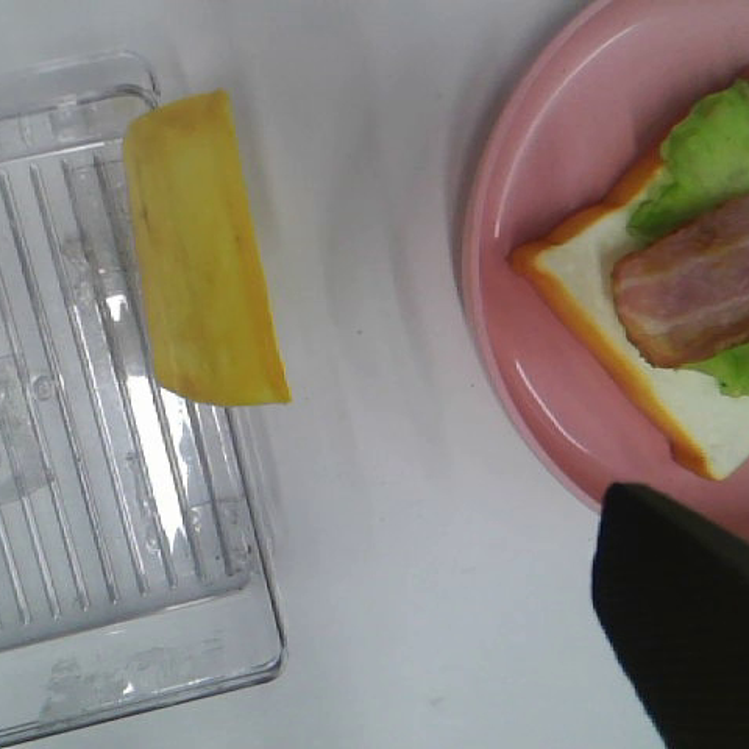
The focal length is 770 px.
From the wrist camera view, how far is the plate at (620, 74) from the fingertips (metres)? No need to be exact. About 0.23 m.
